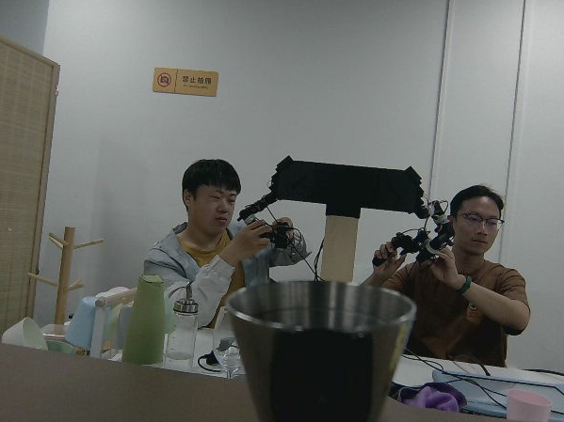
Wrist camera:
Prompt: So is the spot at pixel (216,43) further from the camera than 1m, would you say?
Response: yes

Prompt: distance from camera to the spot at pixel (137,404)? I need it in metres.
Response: 0.56m

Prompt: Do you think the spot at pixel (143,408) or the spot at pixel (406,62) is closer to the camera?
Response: the spot at pixel (143,408)

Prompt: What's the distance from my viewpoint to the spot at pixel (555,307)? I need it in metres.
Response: 2.45m

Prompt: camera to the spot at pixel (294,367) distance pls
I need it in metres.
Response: 0.25m

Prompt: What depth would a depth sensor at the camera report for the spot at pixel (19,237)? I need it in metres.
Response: 1.80m

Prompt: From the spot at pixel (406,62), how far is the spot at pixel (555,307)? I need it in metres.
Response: 1.64m

